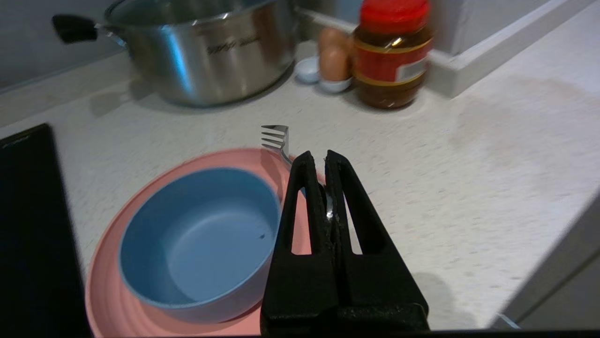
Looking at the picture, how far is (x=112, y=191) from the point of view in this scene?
1.123ft

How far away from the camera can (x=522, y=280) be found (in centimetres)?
21.5

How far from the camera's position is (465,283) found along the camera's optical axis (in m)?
0.219

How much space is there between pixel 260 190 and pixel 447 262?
16.0cm

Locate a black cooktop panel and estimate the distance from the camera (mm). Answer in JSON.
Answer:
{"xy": [33, 234], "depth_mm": 307}

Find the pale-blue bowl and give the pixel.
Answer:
[201, 234]

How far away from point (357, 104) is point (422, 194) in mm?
154

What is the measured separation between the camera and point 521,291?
210 millimetres

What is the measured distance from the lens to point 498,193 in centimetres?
26.4

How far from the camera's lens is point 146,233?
0.806ft

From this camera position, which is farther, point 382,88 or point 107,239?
point 382,88

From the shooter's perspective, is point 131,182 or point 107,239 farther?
point 131,182

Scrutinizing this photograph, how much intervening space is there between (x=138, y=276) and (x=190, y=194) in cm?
7.7

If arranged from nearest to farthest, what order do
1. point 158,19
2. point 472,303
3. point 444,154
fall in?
point 472,303, point 444,154, point 158,19

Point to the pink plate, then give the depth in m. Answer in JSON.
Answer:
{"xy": [117, 301], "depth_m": 0.225}

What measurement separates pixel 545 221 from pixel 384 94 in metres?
0.196

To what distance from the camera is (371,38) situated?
12.60 inches

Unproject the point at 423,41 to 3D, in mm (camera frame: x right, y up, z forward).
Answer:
(130, 133, 313)

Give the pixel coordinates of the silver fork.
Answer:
(277, 137)

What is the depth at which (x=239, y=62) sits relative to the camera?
37.6 centimetres

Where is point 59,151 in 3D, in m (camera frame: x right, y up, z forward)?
(-0.324, 0.024, 0.407)
